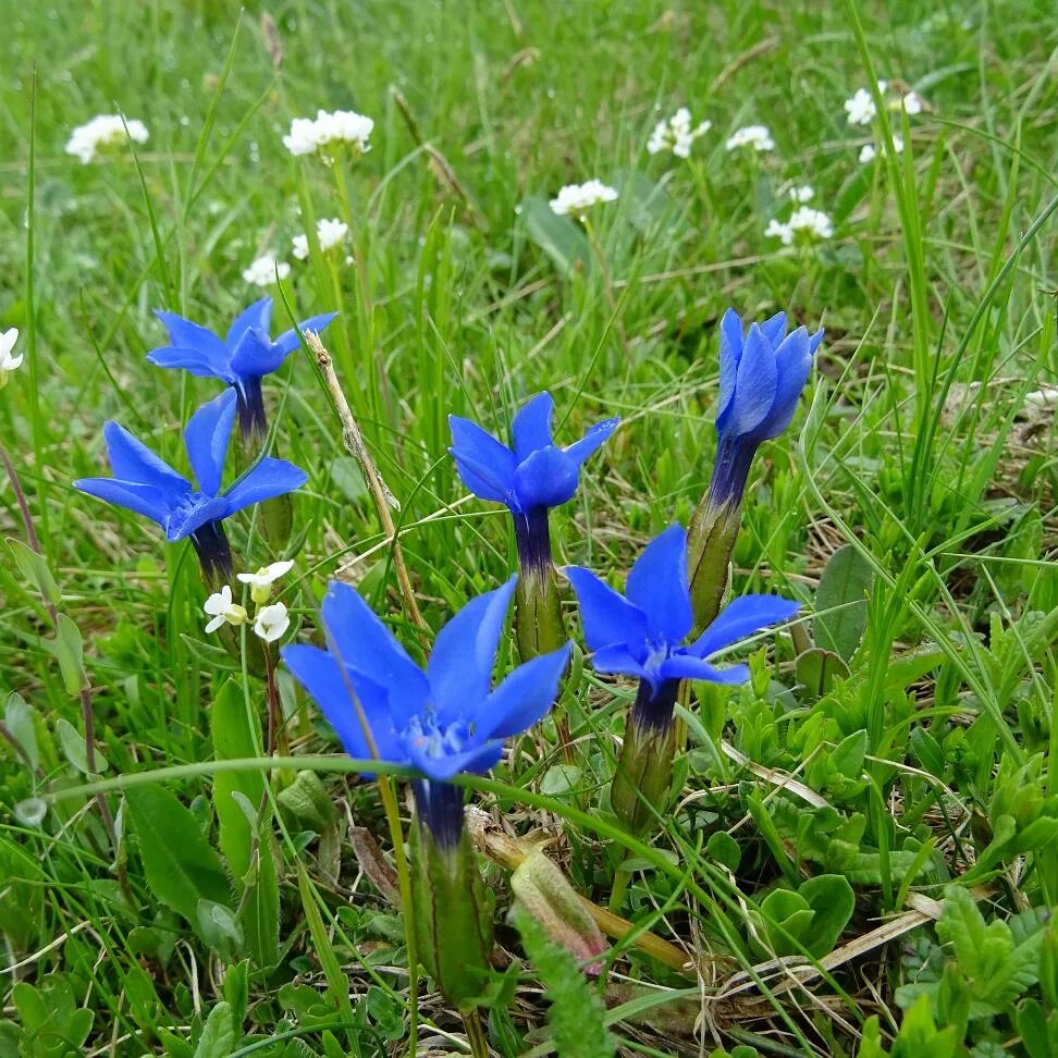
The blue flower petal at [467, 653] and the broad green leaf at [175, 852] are 4.9cm apart.
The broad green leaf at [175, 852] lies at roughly 15.9cm from the camera.
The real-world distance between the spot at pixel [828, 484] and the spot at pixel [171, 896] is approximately 10.1cm.
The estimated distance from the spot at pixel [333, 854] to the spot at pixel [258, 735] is 1.6cm.
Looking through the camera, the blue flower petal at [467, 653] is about 12.8cm away.
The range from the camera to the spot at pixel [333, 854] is 16.6cm.
